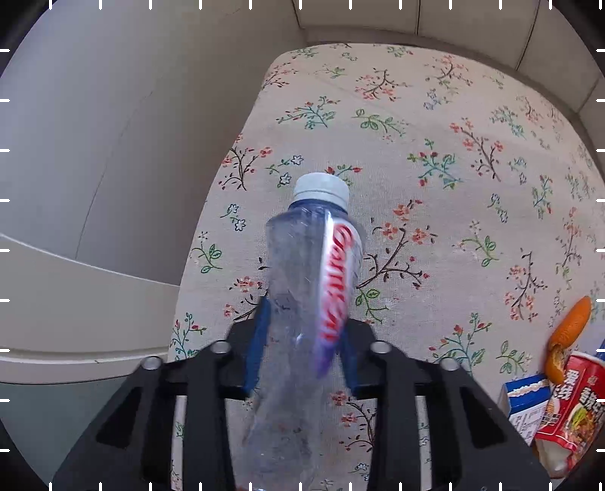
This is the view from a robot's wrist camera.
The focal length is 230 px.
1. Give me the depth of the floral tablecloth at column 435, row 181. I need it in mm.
approximately 154 mm
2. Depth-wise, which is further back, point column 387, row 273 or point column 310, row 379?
point column 387, row 273
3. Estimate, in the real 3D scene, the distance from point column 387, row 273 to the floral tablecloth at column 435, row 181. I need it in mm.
approximately 82 mm
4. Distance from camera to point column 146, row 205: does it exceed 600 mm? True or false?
false
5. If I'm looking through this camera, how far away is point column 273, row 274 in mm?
approximately 116 mm
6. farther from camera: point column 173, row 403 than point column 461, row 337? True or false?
false
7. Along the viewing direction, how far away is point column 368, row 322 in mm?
approximately 144 mm
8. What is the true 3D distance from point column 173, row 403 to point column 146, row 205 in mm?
approximately 274 mm
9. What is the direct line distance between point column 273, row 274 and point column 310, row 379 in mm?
approximately 58 mm
